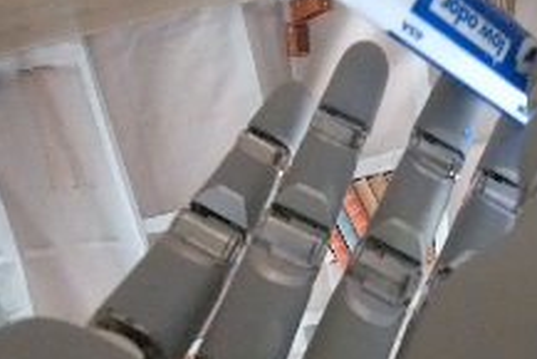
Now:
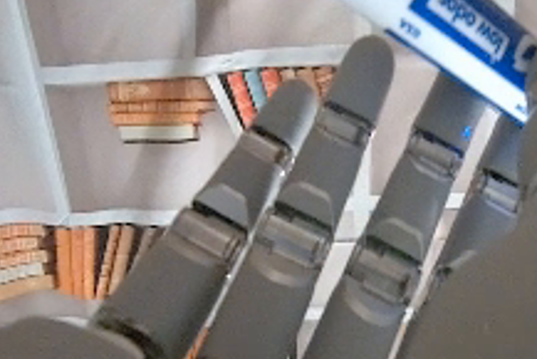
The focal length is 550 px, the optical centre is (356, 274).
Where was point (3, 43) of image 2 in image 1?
[109, 205]
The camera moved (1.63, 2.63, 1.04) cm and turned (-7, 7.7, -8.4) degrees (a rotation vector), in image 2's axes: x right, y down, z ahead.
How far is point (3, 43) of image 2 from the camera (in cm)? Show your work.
Same point in image 1: (109, 205)
Lens distortion: small, but non-square pixels can throw off triangulation
Depth ≈ 59.3 cm
